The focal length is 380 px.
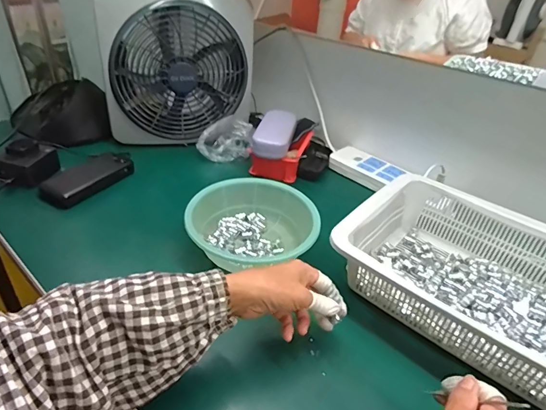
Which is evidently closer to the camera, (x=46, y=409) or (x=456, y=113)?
(x=46, y=409)

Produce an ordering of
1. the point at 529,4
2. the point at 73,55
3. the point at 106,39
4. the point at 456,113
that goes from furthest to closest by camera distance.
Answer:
the point at 529,4
the point at 73,55
the point at 456,113
the point at 106,39

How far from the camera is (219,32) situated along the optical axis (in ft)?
2.382

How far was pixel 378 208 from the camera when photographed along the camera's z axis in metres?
0.549

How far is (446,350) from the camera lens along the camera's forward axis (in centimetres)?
44.2

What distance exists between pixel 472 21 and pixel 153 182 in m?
1.156

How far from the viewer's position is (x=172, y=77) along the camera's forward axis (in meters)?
0.725

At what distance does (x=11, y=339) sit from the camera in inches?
10.53

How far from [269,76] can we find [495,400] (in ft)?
2.361

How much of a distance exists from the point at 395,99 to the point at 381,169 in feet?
0.628

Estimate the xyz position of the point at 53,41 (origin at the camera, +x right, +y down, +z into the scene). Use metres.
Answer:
(-0.982, -0.730, 1.613)

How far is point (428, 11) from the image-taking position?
129.6 centimetres

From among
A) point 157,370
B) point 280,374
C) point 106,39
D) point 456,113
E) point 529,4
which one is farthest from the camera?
point 529,4

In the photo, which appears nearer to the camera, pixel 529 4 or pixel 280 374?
pixel 280 374

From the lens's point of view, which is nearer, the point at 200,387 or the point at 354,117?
the point at 200,387

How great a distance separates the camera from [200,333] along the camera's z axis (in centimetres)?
34.5

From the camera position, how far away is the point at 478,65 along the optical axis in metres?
1.065

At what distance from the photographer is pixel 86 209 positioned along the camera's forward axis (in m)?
0.650

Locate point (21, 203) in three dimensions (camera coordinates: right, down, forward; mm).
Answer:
(-429, -3, 620)

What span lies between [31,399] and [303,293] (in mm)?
241

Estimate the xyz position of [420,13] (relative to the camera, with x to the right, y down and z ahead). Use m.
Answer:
(0.509, -0.663, 1.332)

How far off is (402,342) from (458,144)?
0.526m

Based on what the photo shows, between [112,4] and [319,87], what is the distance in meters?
0.455
